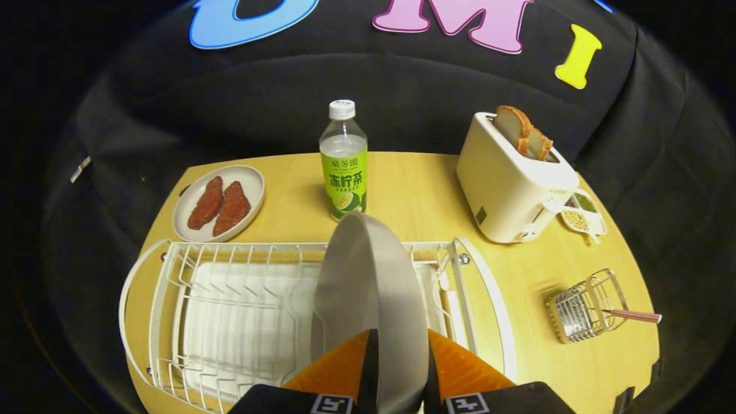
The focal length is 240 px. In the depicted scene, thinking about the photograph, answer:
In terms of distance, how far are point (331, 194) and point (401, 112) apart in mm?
321

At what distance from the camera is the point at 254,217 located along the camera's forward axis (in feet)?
1.296

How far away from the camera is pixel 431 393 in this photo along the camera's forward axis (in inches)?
2.51

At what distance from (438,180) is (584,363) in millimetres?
486

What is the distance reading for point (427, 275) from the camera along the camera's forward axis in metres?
0.310

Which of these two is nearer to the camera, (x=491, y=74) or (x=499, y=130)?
(x=499, y=130)

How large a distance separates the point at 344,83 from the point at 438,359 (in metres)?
0.536

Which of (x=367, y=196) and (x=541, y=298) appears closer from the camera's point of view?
(x=541, y=298)

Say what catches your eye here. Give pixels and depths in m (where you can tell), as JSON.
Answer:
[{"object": "grey plate", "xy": [373, 294]}, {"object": "small wire basket", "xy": [584, 307]}, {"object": "spoon", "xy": [632, 315]}, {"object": "white wire dish rack", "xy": [231, 316]}, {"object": "wooden bench", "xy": [425, 189], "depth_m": 0.456}]

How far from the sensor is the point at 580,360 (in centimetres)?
18.7

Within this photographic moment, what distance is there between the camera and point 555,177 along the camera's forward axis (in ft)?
0.845

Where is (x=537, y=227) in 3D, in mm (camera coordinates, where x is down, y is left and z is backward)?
(30, -266, -320)

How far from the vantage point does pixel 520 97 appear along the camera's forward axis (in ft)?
1.626

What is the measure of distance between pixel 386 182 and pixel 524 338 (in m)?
0.392

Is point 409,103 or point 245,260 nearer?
point 245,260

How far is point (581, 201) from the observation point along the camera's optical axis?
432mm

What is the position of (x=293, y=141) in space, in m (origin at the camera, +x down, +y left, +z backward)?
(-0.183, 0.182, -0.553)

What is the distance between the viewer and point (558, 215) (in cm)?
41.5
